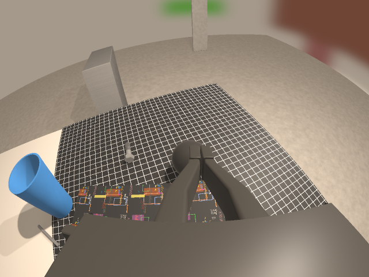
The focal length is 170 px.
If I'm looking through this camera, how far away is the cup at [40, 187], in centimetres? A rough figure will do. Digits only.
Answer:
17
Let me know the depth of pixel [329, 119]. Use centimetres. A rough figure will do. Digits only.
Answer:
163
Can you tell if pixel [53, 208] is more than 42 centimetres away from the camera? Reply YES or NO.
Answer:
NO
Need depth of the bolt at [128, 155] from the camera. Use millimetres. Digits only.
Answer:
289
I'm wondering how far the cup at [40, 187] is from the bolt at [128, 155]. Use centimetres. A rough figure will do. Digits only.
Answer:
16
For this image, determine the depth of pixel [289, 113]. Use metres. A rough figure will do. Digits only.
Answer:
1.72
